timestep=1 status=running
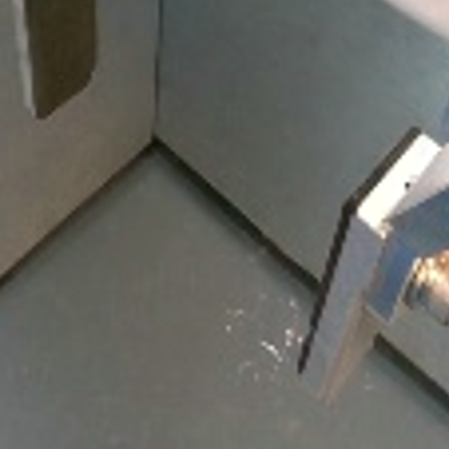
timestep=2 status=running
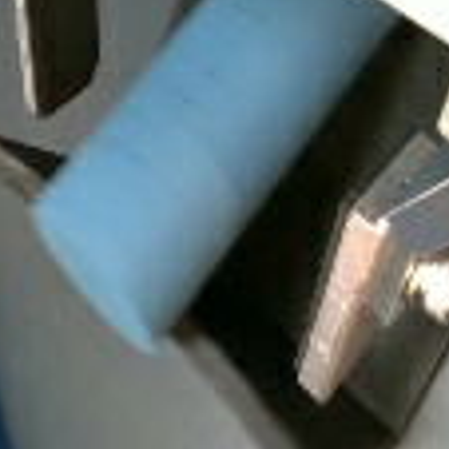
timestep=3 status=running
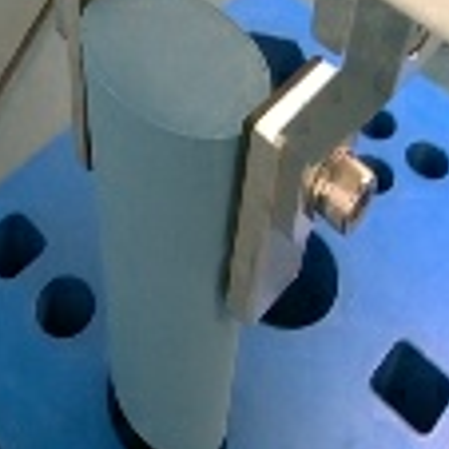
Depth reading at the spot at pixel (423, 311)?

23.8 centimetres

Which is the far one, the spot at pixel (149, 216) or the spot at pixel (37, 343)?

the spot at pixel (37, 343)

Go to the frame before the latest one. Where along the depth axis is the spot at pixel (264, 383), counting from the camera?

14.9 centimetres

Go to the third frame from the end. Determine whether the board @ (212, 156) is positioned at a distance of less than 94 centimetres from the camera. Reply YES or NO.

YES

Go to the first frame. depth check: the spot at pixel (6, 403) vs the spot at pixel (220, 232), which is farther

the spot at pixel (220, 232)

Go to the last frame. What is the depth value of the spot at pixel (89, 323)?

22.2 centimetres

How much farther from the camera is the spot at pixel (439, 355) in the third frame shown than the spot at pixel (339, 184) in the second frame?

3.6 centimetres

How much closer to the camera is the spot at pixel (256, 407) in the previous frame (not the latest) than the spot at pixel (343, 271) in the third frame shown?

10.6 centimetres

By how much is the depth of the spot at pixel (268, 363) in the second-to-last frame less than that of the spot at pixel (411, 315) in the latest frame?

7.5 centimetres

